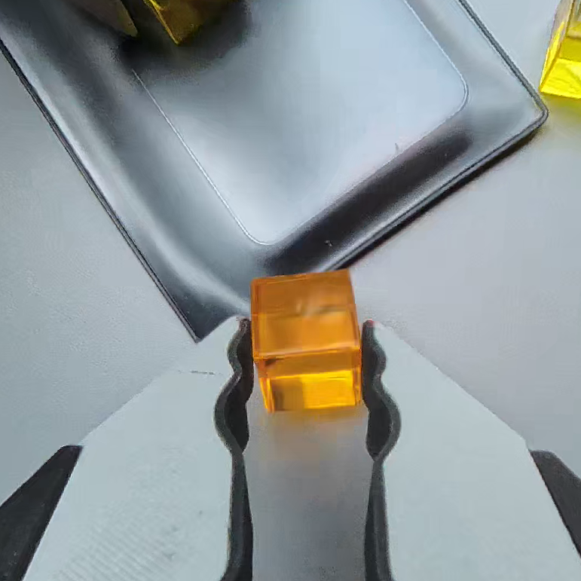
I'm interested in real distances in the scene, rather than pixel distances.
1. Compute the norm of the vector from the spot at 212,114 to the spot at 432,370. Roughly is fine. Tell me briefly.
Best guess: 11 cm.
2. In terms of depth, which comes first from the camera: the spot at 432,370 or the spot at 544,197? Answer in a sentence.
The spot at 432,370 is in front.
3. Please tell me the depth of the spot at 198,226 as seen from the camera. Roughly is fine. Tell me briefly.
Looks like 18 cm.
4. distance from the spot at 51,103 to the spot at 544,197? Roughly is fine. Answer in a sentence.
My estimate is 15 cm.
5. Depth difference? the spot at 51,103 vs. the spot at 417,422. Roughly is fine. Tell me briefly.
Around 10 cm, I think.
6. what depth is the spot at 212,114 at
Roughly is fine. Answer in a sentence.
The spot at 212,114 sits about 19 cm away.
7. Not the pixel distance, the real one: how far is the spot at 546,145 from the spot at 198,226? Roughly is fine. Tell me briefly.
Close to 10 cm.
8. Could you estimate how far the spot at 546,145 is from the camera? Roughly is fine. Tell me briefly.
17 cm.
